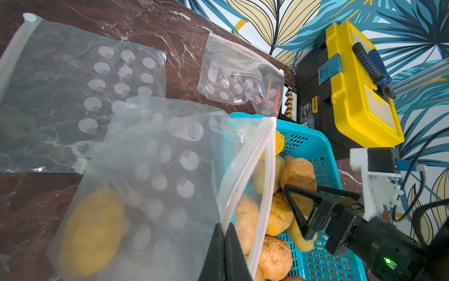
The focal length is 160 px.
Operator: The bag seen at [239, 77]: how wide?
Robot: 248 millimeters wide.
Operator: I'm trying to figure out if the potato seen at [281, 214] or the bag seen at [239, 77] is closer to the camera. Which?
Robot: The potato is closest.
Operator: What distance separates the potato seen at [281, 214] from the bag seen at [239, 77]?
Robot: Somewhere around 337 millimeters.
Operator: Work out how far the basket seen at [315, 265] is from the camera's viewpoint.
Robot: Around 320 millimeters.
